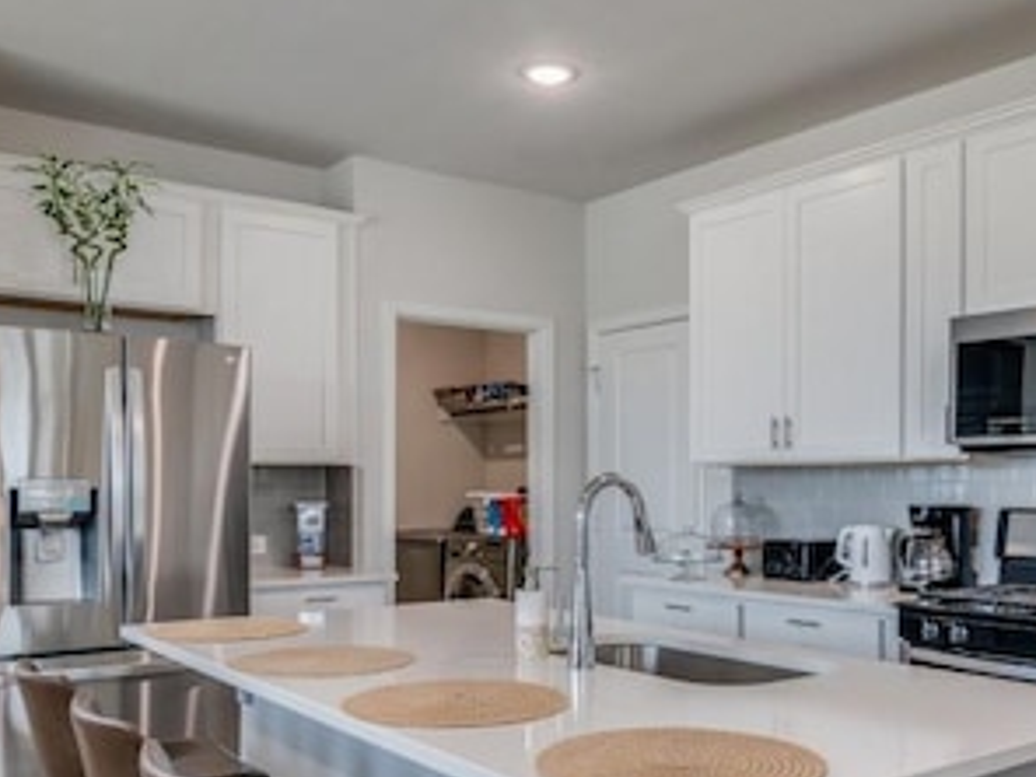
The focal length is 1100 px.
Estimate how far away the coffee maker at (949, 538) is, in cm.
386.5
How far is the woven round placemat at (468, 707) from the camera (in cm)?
180.4
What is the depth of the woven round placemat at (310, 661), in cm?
224.6
